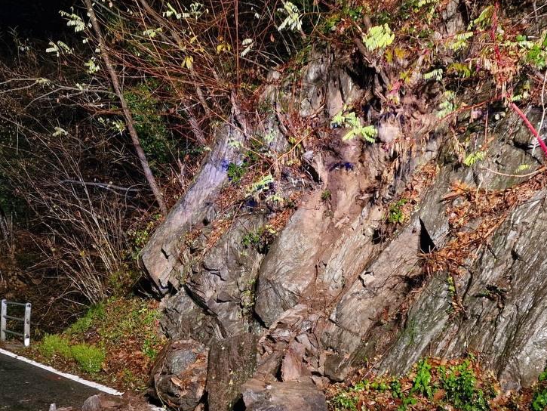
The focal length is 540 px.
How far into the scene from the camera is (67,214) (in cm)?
1469

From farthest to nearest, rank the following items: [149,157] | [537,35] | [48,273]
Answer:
1. [48,273]
2. [149,157]
3. [537,35]

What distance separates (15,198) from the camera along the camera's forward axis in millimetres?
20963

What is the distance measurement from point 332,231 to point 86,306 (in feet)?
27.7

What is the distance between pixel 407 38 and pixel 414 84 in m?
0.78

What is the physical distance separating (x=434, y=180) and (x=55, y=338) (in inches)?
336

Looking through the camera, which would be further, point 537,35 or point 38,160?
point 38,160

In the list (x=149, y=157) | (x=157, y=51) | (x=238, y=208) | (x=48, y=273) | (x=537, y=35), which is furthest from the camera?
(x=48, y=273)

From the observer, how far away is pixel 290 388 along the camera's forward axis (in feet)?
19.3

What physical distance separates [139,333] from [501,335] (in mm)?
6813

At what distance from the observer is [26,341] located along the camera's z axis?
11.8 m

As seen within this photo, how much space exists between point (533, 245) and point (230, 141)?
5.93 m

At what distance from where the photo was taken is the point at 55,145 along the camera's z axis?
1592cm

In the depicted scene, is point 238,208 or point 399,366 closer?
point 399,366

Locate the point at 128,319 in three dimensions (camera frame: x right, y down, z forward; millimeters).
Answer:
(-2907, 2303, 10563)

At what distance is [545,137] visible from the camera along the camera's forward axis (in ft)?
21.6

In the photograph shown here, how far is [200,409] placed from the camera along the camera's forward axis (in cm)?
664

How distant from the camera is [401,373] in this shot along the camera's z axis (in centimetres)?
585

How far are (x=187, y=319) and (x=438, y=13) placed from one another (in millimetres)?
6533

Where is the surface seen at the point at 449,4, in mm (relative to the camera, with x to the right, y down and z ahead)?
(2715, -3061, 8611)

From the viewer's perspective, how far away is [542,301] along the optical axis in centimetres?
539

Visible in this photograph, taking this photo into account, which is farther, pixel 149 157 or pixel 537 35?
pixel 149 157

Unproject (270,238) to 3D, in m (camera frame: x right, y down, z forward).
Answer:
(-0.05, 0.57, 8.94)
